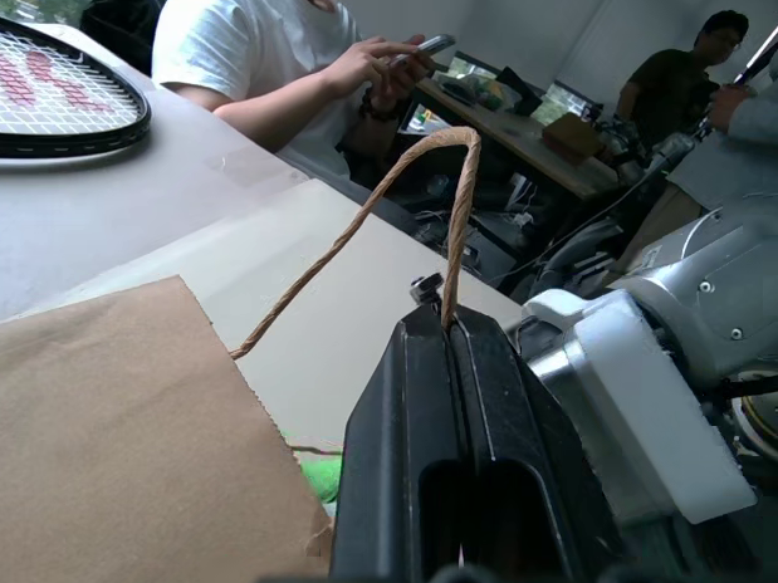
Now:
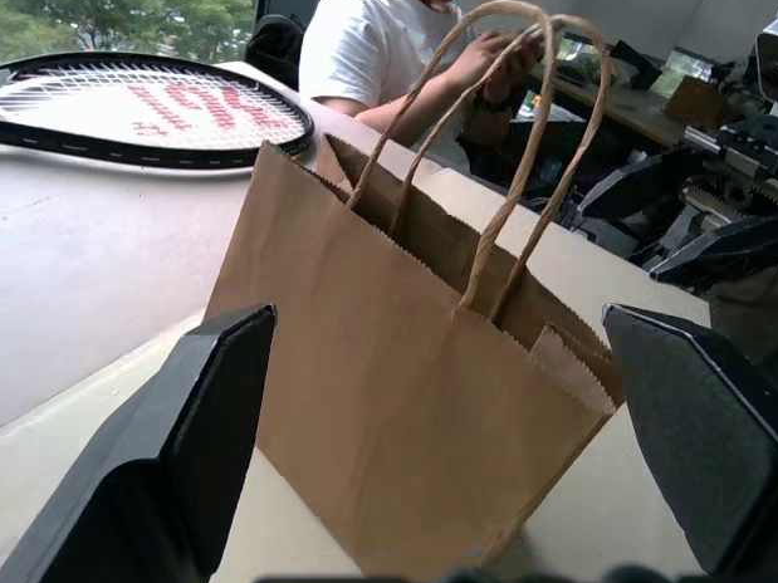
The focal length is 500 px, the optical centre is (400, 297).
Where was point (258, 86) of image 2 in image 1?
[82, 57]
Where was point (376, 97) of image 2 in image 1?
[243, 91]
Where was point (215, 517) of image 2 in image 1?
on the gripper
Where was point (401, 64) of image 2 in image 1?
[275, 58]
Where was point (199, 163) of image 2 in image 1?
out of view
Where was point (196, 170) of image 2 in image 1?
out of view
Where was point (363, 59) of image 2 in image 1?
[230, 47]
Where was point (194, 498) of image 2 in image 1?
on the gripper
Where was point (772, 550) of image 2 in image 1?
on the gripper
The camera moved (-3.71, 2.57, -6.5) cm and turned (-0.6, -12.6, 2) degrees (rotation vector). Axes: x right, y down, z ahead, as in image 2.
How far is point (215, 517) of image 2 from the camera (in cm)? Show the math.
Match in image 1: it moves with the camera, so can't triangulate
Depth by eye: about 7.3 cm
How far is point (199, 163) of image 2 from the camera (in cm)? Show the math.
Match in image 1: out of view, so can't triangulate
Depth by eye: about 43.4 cm
